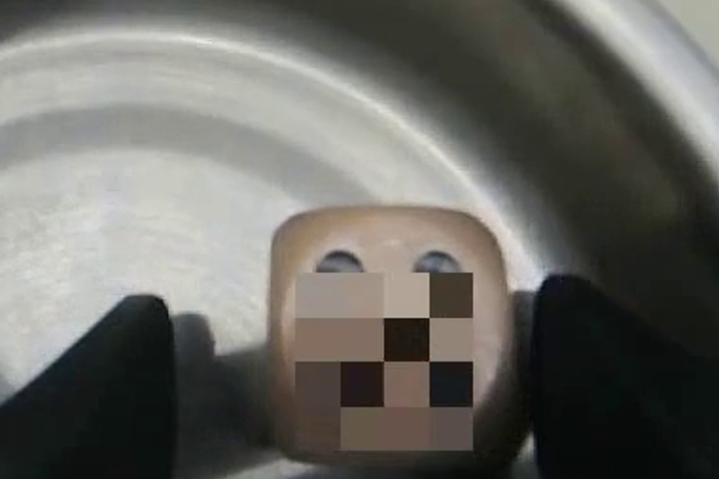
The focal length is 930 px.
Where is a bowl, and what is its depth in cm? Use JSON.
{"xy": [67, 21], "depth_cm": 14.3}
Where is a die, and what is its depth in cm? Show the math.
Position in the image: (390, 320)
Edge pixels: (396, 207), (396, 464)
Size in the image = 464 - 207 = 257 px
Physical size: about 2.9 cm
Distance = focal length * physical size / size in the image = 930 * 2.9 / 257 = 10.5 cm
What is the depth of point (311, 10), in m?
0.135
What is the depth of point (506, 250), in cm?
13.3
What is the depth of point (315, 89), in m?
0.142
